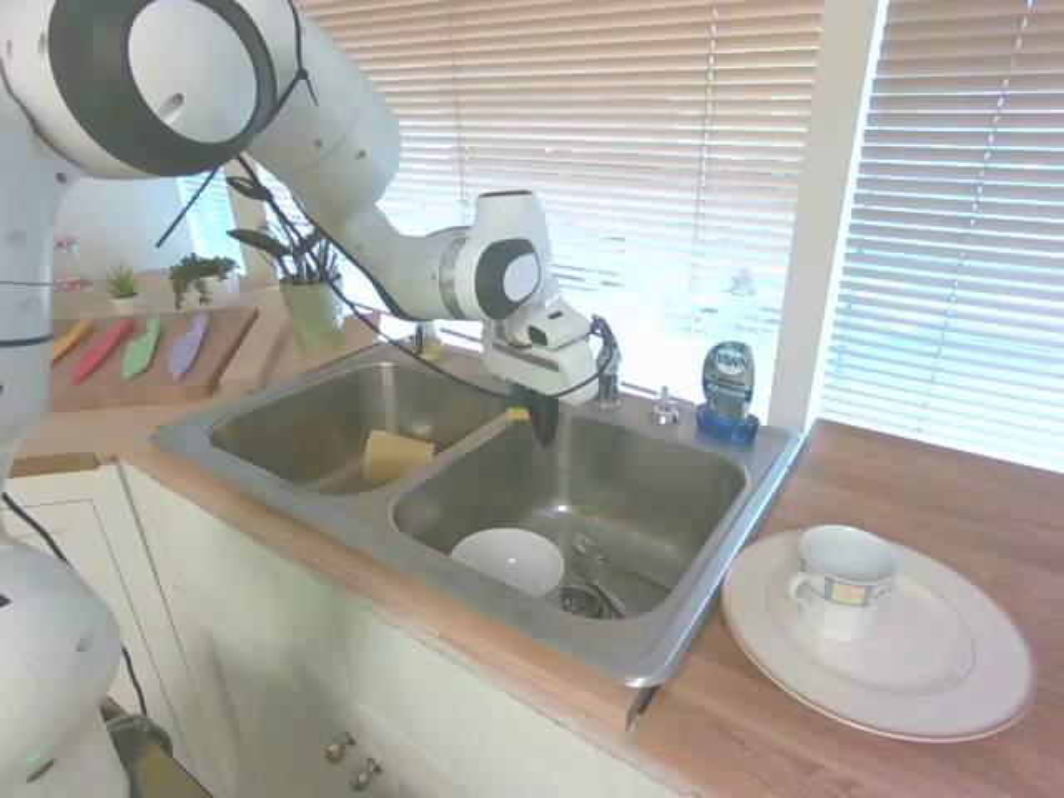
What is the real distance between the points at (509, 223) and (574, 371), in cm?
18.4
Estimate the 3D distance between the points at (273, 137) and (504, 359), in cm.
46.1
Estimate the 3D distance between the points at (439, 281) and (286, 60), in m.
0.288
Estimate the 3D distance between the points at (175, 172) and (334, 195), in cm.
17.0
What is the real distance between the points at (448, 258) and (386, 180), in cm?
16.4
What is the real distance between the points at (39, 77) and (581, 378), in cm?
56.1
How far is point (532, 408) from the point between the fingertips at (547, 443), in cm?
6.0
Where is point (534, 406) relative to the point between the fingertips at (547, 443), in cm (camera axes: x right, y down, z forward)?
-1.9, -5.1, -3.3
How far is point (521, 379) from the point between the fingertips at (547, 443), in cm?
10.5
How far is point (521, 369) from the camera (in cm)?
85.7
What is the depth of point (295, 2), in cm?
44.4
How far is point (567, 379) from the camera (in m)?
0.774
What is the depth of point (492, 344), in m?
0.895
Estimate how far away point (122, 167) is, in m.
0.371
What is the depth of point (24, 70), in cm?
33.7
